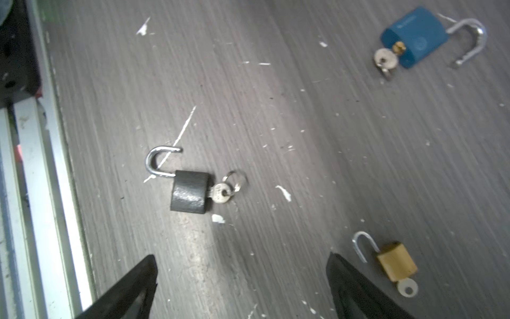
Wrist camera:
Carrying the black padlock at (190, 182) to the small brass padlock at (394, 257) means a horizontal move to the right in the frame.
For the silver key at (220, 192) to get to the small brass padlock at (394, 257), it must be dragged across the image to the right.
The vertical direction in the picture that takes the small brass padlock at (394, 257) to the silver key at (220, 192) is up.
In this shot, the vertical image direction of the black padlock at (190, 182) with respect to the small brass padlock at (394, 257) is up.
